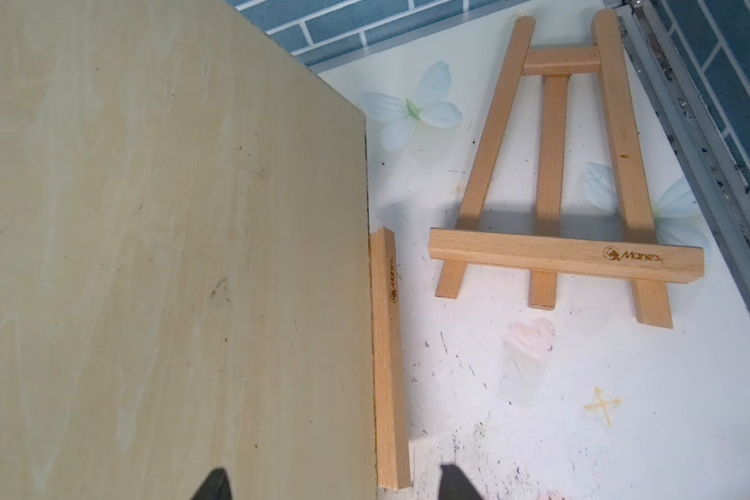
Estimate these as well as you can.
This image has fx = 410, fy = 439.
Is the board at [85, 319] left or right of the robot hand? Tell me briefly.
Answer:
For the board at [85, 319], it's left.
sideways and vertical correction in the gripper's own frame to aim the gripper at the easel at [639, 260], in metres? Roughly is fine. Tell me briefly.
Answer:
Go 0.23 m to the right and 0.06 m down.
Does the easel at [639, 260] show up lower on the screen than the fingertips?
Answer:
No.
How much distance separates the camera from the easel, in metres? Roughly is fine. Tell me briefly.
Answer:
Roughly 0.31 m.
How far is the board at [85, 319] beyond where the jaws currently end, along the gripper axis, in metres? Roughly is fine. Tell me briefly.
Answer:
0.09 m.
